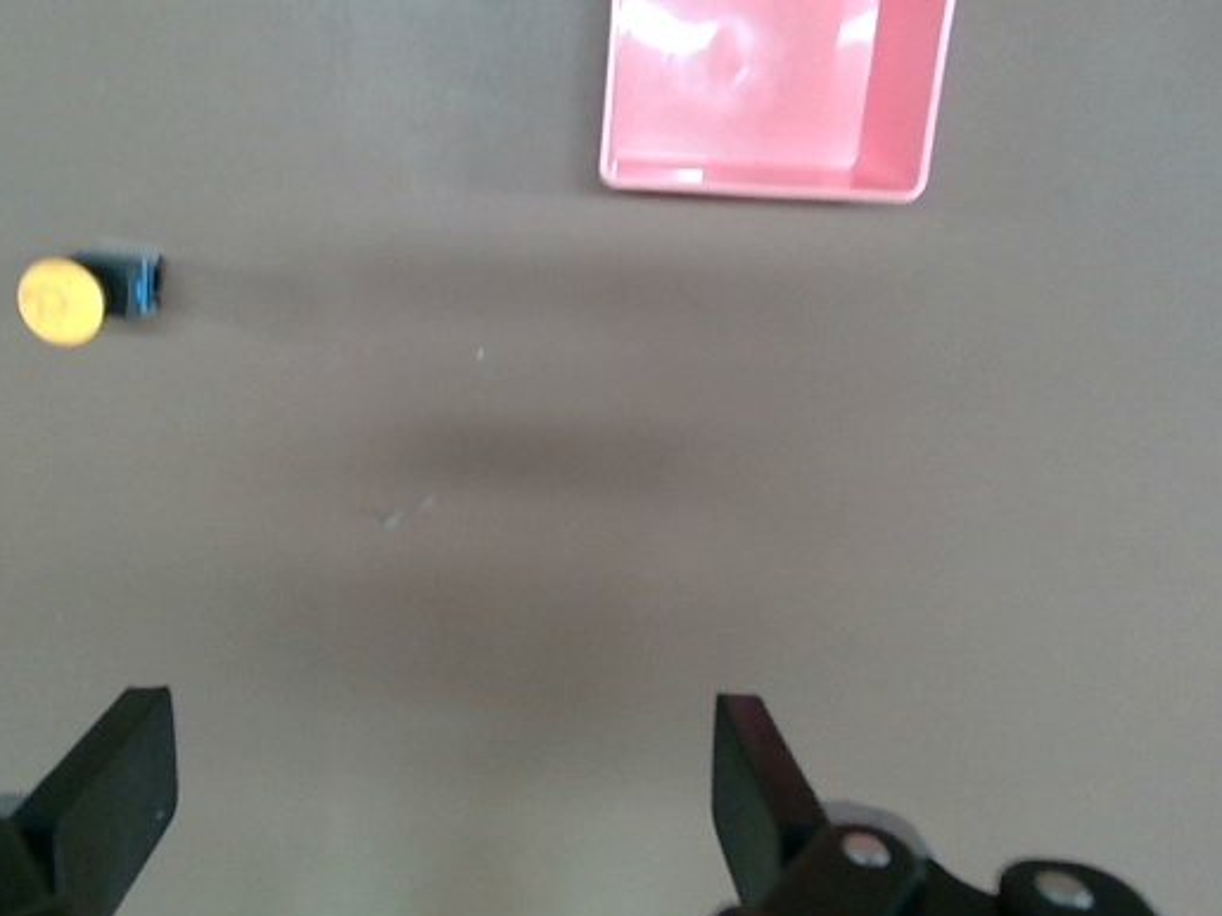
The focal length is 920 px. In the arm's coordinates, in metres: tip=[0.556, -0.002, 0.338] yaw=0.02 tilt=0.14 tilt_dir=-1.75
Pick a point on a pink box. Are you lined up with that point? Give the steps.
Pink box: at (779, 58)
Spot straight below the gripper: (504, 334)
Gap right in the picture: about 0.139 m
Gap up in the picture: about 0.141 m
Picture right, in the arm's axes = (cos(yaw), sin(yaw)) = (cos(0.02), sin(0.02)) = (1.000, 0.020)
Picture up, in the arm's axes = (-sin(yaw), cos(yaw)) = (-0.020, 1.000)
Move = gap right * picture right + gap up * picture up = 0.139 * (1.000, 0.020) + 0.141 * (-0.020, 1.000) = (0.136, 0.144) m
New position = tip + move = (0.556, -0.002) + (0.136, 0.144) = (0.692, 0.142) m
Length of the move = sqrt(0.136^2 + 0.144^2) = 0.198 m
Lined up (within 0.02 m)? 0.198 >= 0.02, so no
